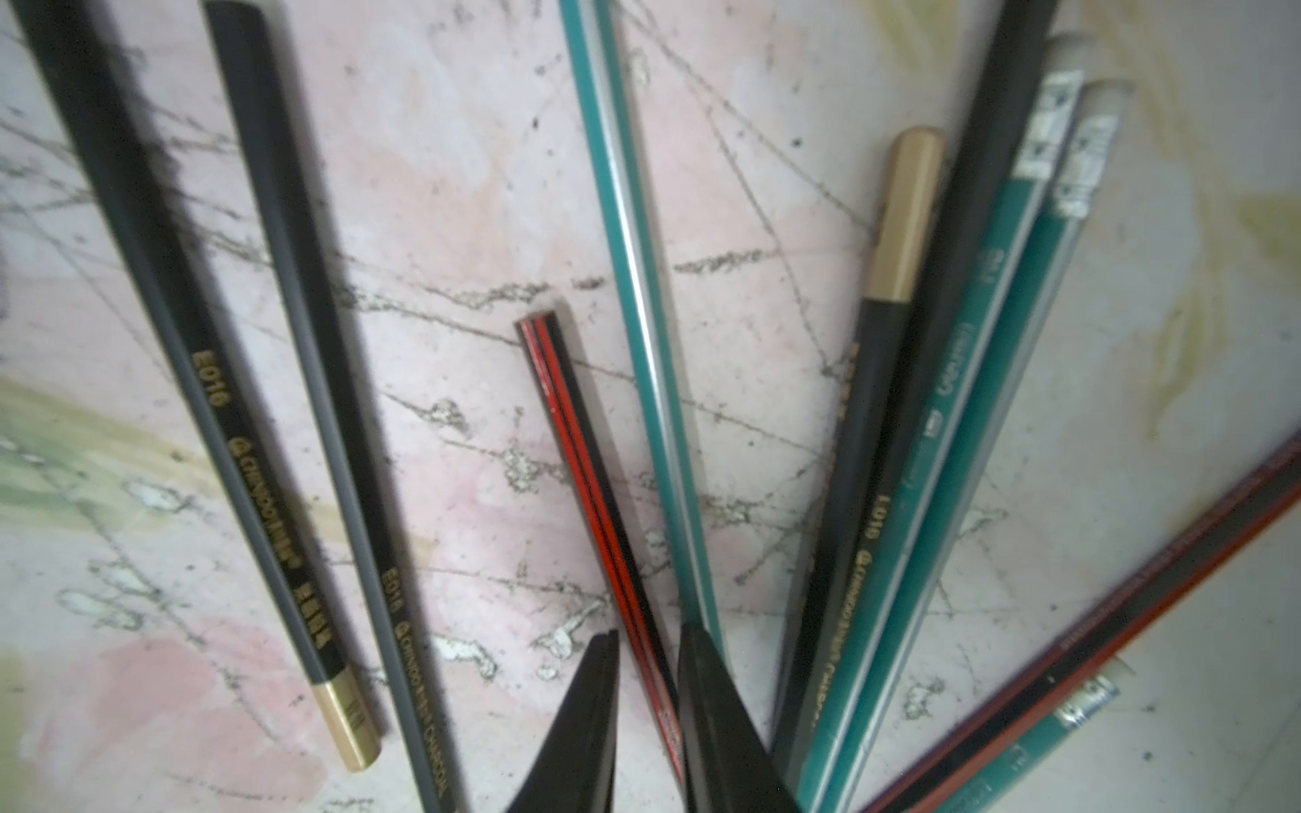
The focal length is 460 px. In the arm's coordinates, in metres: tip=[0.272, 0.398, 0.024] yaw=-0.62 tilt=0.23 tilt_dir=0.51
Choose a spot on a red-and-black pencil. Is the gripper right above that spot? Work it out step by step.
Red-and-black pencil: pixel (539, 328)
Spot straight below the gripper: (645, 643)
Offset right in the picture ≈ -0.019 m
Offset up in the picture ≈ 0.064 m
Picture right, in the arm's axes = (cos(yaw), sin(yaw)) = (cos(-0.62), sin(-0.62)) = (0.814, -0.581)
Picture up, in the arm's axes = (-sin(yaw), cos(yaw)) = (0.581, 0.814)
Move = offset right · picture right + offset up · picture up = -0.019 · (0.814, -0.581) + 0.064 · (0.581, 0.814) = (0.022, 0.063) m
Target = tip + move = (0.272, 0.398) + (0.022, 0.063) = (0.294, 0.461) m
Distance to move = √(0.022² + 0.063²) = 0.067 m
Lined up (within 0.02 m)? 0.067 ≥ 0.02, so no
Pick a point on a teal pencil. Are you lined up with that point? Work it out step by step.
Teal pencil: pixel (892, 543)
Spot straight below the gripper: (645, 643)
Offset right in the picture ≈ 0.049 m
Offset up in the picture ≈ 0.024 m
Picture right, in the arm's axes = (cos(yaw), sin(yaw)) = (cos(-0.62), sin(-0.62)) = (0.814, -0.581)
Picture up, in the arm's axes = (-sin(yaw), cos(yaw)) = (0.581, 0.814)
Move = offset right · picture right + offset up · picture up = 0.049 · (0.814, -0.581) + 0.024 · (0.581, 0.814) = (0.054, -0.009) m
Target = tip + move = (0.272, 0.398) + (0.054, -0.009) = (0.326, 0.389) m
Distance to move = √(0.054² + (-0.009)²) = 0.055 m
Lined up (within 0.02 m)? 0.055 ≥ 0.02, so no
